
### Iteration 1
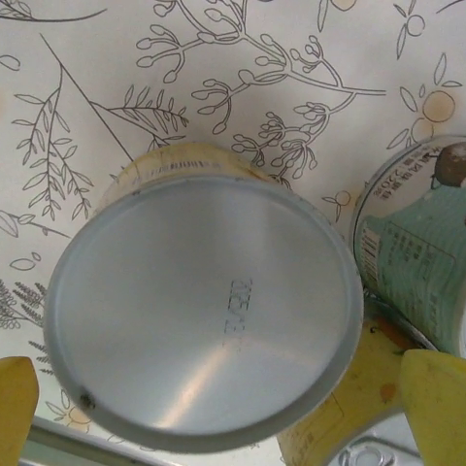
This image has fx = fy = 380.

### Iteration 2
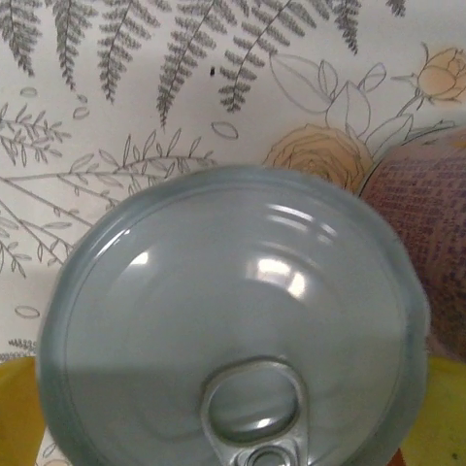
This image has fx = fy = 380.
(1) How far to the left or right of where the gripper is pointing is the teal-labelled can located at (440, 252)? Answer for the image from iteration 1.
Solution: 6.4 cm right
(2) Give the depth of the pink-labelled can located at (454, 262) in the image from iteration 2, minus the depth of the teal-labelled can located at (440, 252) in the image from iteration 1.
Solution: -2.7 cm
